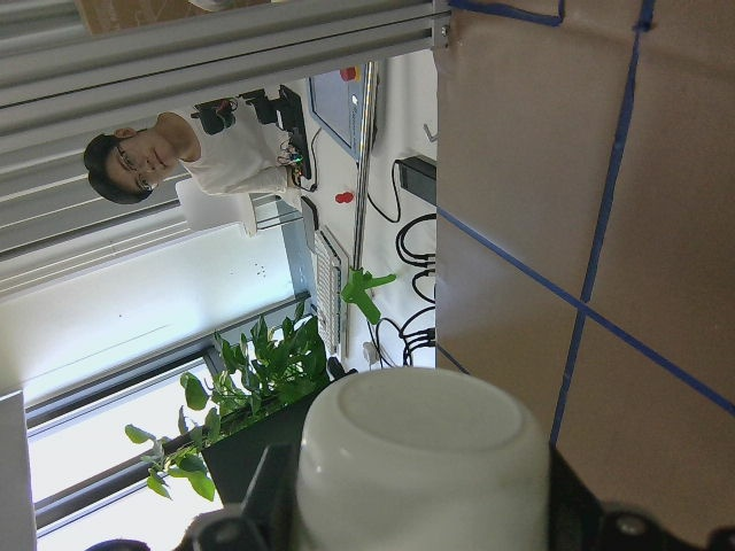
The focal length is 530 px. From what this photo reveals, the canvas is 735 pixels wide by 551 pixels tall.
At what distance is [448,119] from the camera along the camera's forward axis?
0.60m

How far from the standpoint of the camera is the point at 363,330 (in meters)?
1.31

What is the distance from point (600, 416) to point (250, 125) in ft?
3.99

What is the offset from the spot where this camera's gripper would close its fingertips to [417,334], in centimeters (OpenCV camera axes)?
(7.0, 4.4, 76.0)

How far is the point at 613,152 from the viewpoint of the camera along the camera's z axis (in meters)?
0.43

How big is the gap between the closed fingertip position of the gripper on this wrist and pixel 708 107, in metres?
0.33

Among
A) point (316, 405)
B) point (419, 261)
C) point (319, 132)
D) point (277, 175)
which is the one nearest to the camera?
point (316, 405)

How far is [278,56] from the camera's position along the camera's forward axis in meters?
0.46

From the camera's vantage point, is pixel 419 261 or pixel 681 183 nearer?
pixel 681 183

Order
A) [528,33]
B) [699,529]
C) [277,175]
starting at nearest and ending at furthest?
[528,33]
[699,529]
[277,175]

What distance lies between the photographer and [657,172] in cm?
40.3

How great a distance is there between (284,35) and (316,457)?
41.5 centimetres

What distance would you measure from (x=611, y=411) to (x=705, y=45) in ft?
1.15

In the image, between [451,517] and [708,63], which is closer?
[451,517]

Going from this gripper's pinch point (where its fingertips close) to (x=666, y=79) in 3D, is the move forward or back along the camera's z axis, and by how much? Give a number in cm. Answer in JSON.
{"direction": "forward", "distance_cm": 21.1}

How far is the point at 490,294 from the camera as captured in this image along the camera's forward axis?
654mm

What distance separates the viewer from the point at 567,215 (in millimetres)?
497

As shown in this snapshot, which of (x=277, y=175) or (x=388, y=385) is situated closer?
(x=388, y=385)

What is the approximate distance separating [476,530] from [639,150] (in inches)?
15.09

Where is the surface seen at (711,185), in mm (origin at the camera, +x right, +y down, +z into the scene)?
(238, -63, 371)

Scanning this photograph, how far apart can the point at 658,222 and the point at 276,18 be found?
0.35 metres

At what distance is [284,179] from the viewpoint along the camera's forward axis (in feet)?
5.32

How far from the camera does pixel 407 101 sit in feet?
2.58

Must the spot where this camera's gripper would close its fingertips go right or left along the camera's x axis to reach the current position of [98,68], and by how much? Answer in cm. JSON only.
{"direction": "left", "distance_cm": 21.3}

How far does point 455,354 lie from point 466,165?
30.6 centimetres

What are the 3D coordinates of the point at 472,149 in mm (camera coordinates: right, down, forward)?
(112, -137, 583)

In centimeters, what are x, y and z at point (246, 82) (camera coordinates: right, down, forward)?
(-10.4, -16.4, 45.1)
